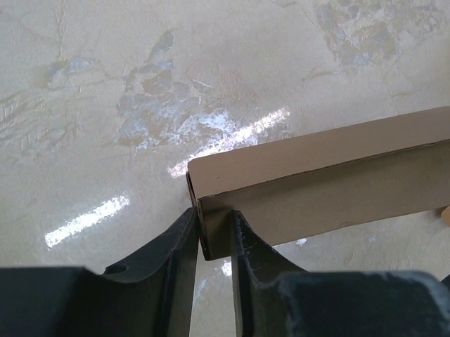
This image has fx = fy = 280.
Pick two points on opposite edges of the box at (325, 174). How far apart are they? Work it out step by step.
Real size ≈ 5.8 cm
Edge pixels: (316, 133), (337, 228)
Apparent size = √((337 − 316)² + (228 − 133)²) = 97 px
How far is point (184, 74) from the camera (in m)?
0.253
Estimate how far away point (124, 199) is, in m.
0.234
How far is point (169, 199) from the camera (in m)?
0.239
